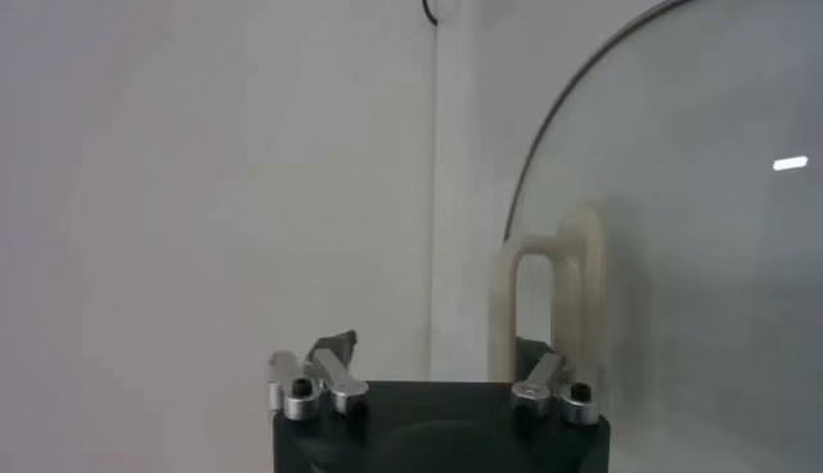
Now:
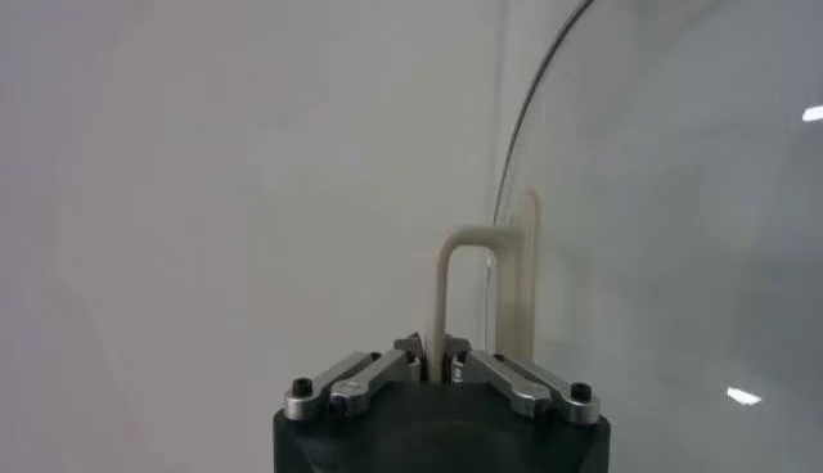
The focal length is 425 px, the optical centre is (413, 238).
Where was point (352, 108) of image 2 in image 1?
[281, 150]
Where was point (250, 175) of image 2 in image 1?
[170, 223]
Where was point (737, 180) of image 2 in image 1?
[645, 226]
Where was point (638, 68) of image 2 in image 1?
[550, 110]
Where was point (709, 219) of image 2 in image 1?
[623, 266]
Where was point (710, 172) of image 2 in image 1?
[621, 217]
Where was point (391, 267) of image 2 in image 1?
[328, 315]
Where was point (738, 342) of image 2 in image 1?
[660, 400]
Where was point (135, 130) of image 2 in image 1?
[36, 179]
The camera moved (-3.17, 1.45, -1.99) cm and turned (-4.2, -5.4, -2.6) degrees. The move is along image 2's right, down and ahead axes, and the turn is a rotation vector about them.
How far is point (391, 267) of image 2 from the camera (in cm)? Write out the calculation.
In image 1: (328, 315)
Lens distortion: small
Without the rotation = (328, 315) rotated by (4.2, 5.4, 2.6) degrees = (367, 279)
Parallax in x = 367 - 391 = -24 px
Pixels from centre = 367 - 413 = -46 px
Depth = (focal length * move right - pixels from centre * move ahead) / parallax = (425 * (-3.17) - (-46) * (-1.99)) / (-24) = (-1347.25 - 91.54) / (-24) = -1438.79 / (-24) = 59.9 cm
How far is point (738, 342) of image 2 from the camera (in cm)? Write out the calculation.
In image 1: (660, 400)
Lens distortion: small
Without the rotation = (660, 400) rotated by (4.2, 5.4, 2.6) degrees = (702, 386)
Parallax in y = 386 - 342 = 44 px
Pixels from centre = 386 - 238 = 148 px
Depth = (focal length * move down - pixels from centre * move ahead) / parallax = (425 * 1.45 - 148 * (-1.99)) / 44 = (616.25 - (-294.52)) / 44 = 910.77 / 44 = 20.7 cm
